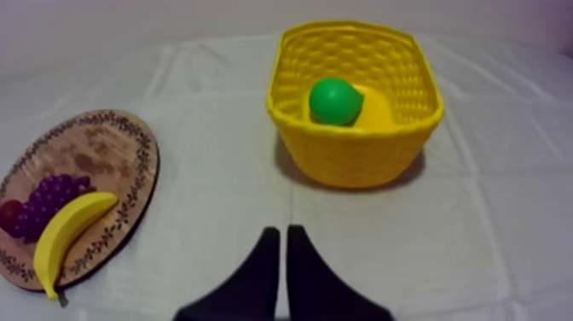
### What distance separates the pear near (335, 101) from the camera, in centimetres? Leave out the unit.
40.3

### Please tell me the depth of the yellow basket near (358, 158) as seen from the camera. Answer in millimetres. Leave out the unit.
311

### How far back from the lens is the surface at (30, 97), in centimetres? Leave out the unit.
53.9

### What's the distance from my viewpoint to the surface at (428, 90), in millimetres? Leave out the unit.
342

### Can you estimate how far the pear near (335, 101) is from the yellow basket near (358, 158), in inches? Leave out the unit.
4.6

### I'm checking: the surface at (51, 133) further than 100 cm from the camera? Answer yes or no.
No

